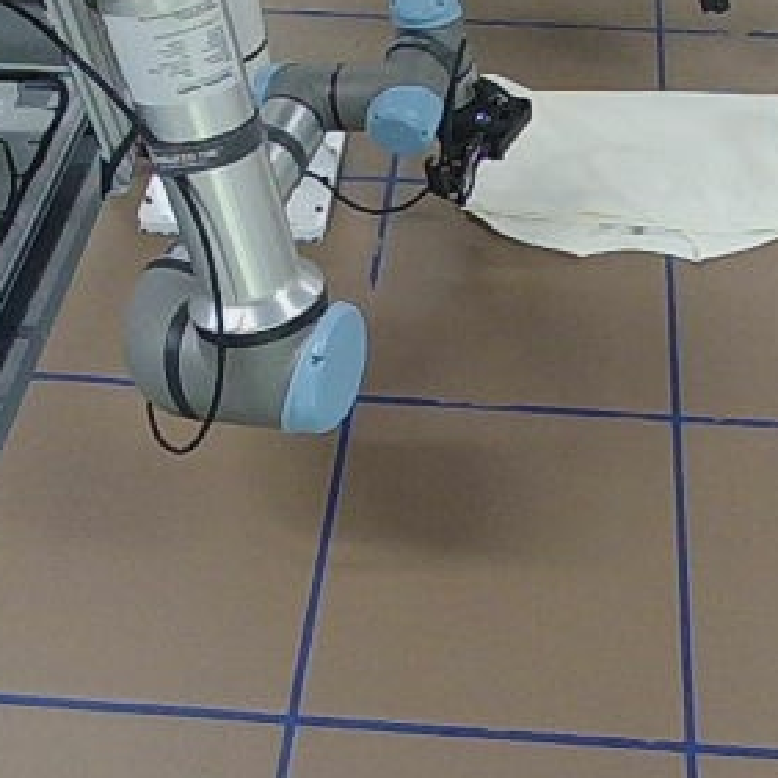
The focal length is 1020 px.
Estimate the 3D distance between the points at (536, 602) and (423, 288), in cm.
48.0
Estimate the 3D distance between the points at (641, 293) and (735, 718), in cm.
57.8
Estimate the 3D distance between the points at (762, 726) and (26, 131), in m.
2.448
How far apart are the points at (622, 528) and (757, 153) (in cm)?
66.6
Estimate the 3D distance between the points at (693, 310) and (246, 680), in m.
0.729
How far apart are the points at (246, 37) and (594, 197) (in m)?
0.512
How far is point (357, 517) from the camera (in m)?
1.157
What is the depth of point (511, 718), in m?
1.021
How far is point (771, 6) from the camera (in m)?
1.738
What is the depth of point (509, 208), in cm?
144.1
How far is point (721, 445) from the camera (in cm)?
122.0
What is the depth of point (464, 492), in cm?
117.8
